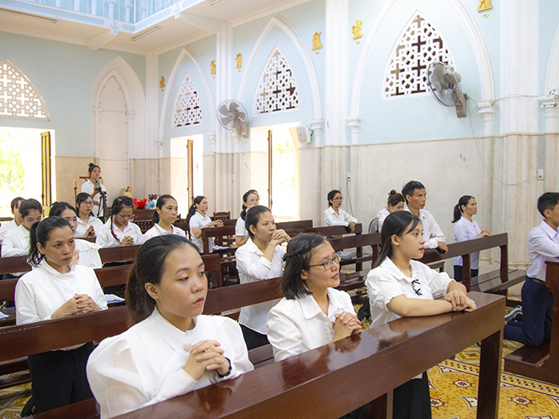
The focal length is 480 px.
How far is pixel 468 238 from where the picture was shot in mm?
5584

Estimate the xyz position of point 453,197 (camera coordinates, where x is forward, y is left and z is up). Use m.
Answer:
(7.19, -2.62, 0.18)

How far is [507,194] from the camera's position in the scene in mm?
6452

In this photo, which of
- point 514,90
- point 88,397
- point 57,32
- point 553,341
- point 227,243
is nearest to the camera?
point 88,397

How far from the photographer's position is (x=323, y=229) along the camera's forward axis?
6944mm

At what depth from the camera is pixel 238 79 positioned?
10.8 m

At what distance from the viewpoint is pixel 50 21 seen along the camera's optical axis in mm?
10965

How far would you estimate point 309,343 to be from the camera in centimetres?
216

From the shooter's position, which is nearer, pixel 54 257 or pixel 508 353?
pixel 54 257

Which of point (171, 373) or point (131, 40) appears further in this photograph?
point (131, 40)

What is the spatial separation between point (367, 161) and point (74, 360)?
21.1 ft

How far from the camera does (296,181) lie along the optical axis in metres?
16.7

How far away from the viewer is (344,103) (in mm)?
8512

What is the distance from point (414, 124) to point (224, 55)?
535cm

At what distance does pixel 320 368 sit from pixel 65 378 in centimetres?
169

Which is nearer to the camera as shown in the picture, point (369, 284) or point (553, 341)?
point (369, 284)

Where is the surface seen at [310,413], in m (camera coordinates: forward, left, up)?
(1.43, -0.09, -0.61)

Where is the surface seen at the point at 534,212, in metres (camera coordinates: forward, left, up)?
(6.34, -3.38, -0.04)

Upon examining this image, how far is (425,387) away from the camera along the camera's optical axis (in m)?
2.32

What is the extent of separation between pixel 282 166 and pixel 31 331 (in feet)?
48.4

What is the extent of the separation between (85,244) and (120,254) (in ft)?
2.66

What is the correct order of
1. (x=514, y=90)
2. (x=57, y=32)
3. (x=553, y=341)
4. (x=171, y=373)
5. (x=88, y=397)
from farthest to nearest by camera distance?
1. (x=57, y=32)
2. (x=514, y=90)
3. (x=553, y=341)
4. (x=88, y=397)
5. (x=171, y=373)

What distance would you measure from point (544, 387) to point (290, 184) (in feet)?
43.9
